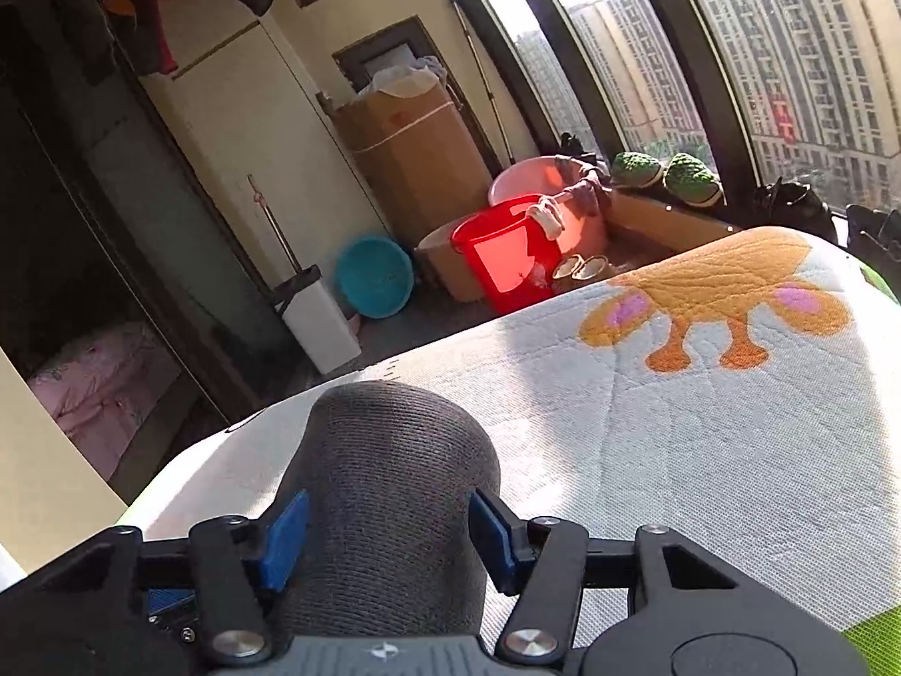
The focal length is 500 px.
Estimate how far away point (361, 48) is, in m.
1.886
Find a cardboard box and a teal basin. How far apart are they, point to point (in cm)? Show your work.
Cardboard box: pixel (407, 147), depth ≈ 179.8 cm
Teal basin: pixel (374, 274), depth ≈ 212.7 cm
Gap across the image ≈ 46.9 cm
Depth gap = 212.7 - 179.8 = 32.9 cm
Distance = sqrt(gap across the image^2 + depth gap^2) = sqrt(46.9^2 + 32.9^2) = 57.3 cm
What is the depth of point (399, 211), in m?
2.004
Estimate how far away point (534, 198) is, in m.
1.490
